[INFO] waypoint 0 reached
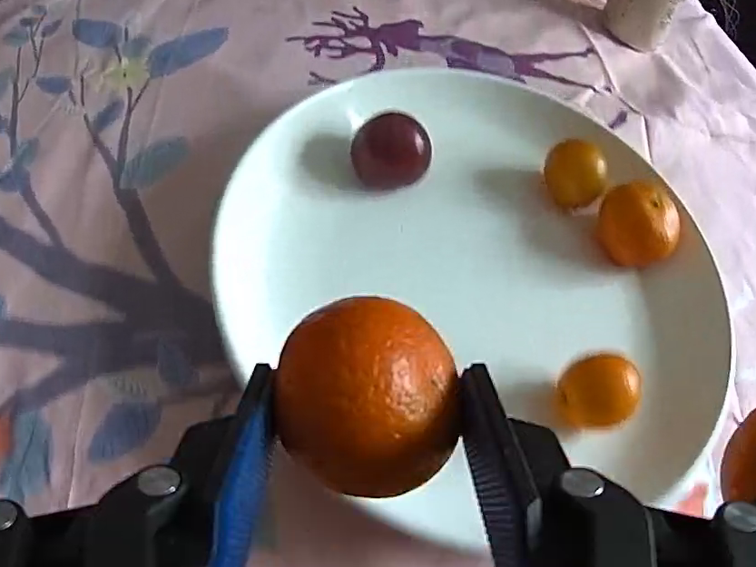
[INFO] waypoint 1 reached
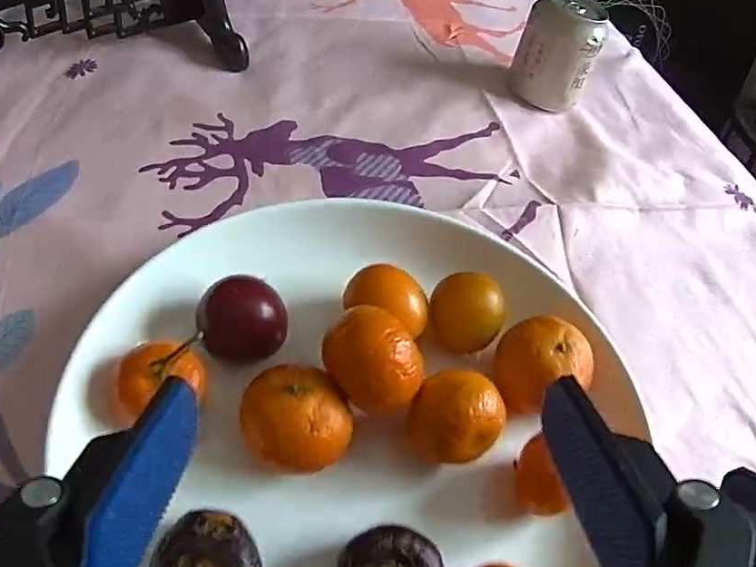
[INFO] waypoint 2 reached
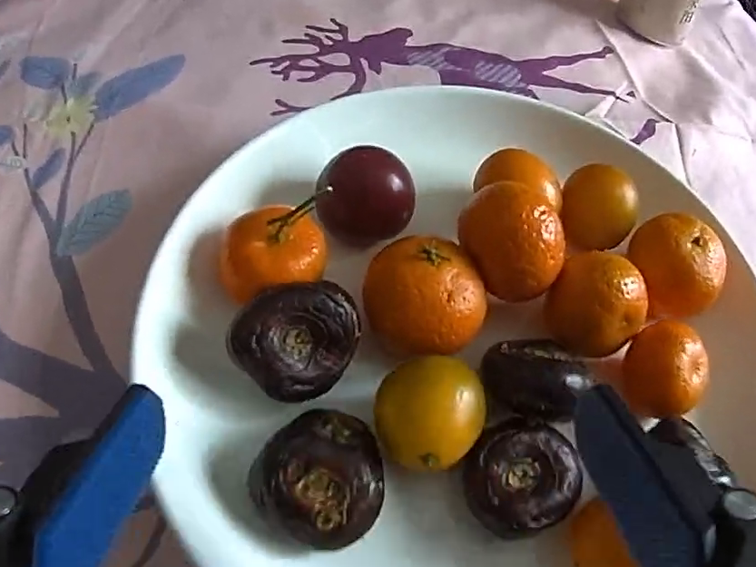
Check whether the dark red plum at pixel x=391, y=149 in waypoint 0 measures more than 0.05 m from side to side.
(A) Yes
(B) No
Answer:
B
